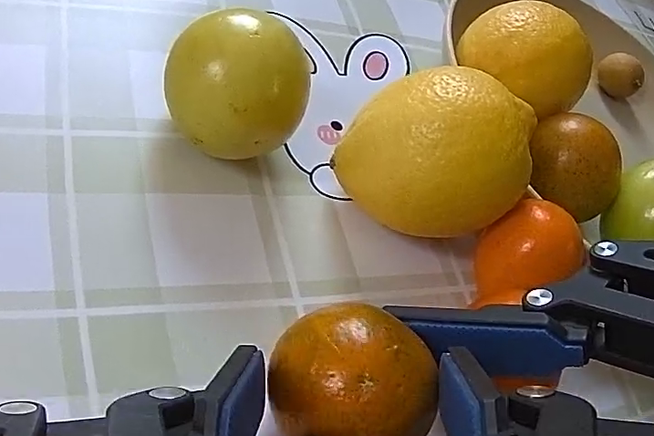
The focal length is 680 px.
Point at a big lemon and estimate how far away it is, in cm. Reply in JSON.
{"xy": [436, 152], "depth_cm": 20.0}
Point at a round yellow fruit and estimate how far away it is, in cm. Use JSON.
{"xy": [237, 84], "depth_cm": 19.2}
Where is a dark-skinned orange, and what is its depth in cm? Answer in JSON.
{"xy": [354, 376], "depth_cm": 14.8}
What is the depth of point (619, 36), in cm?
36.5
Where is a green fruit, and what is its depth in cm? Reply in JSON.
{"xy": [652, 200], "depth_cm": 24.8}
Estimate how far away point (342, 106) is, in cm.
26.1
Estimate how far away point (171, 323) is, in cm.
18.0
